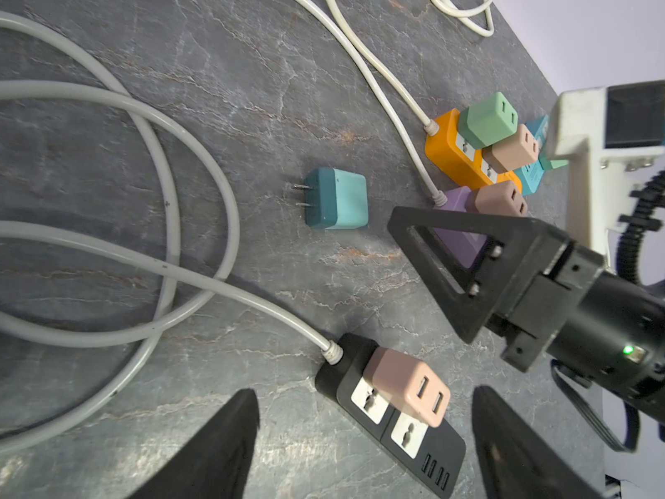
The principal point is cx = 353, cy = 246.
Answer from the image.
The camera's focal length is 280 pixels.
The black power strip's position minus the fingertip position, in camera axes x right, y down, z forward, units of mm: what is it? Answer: [65, 124, 145]
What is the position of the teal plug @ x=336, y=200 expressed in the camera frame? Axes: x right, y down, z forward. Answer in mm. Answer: [-18, -31, 213]
